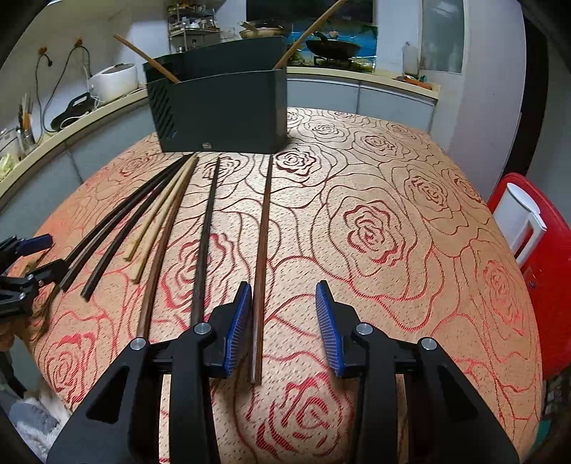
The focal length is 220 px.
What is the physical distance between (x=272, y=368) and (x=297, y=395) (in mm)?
20

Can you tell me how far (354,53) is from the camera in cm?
86.0

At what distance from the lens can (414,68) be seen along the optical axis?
90.0cm

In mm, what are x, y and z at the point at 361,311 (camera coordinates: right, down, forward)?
(48, 47, 124)

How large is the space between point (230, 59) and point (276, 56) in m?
0.066

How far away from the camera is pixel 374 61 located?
1.044 m

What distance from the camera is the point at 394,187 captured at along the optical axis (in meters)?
0.224

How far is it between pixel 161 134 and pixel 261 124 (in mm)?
177

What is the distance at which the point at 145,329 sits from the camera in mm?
109

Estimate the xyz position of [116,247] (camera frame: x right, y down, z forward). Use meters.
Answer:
(-0.155, 0.012, 0.160)

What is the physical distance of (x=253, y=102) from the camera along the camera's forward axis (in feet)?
0.759

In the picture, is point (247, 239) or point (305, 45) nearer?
point (247, 239)

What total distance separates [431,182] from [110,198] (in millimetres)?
428

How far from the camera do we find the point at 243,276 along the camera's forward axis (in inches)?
5.66

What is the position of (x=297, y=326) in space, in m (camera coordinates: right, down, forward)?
(0.008, 0.053, 0.119)

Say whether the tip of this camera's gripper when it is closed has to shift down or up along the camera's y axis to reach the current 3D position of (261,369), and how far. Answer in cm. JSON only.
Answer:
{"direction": "down", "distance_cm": 3.5}

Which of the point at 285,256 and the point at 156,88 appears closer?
the point at 285,256

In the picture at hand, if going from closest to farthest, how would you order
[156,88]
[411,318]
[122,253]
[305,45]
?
[411,318], [122,253], [156,88], [305,45]

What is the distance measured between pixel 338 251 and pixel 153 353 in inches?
5.32

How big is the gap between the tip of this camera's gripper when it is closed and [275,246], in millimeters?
45

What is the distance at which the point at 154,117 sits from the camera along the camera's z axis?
27.0 cm

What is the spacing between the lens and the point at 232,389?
9.1 cm

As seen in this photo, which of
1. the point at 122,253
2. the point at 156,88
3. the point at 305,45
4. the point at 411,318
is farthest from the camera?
the point at 305,45

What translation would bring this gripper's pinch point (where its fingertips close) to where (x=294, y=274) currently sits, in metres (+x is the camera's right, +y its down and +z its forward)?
(0.006, -0.010, 0.016)

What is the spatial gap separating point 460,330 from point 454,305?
0.80 inches

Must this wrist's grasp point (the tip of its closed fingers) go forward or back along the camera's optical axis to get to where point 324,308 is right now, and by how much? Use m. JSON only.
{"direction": "back", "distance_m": 0.033}

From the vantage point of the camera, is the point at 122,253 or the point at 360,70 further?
the point at 360,70
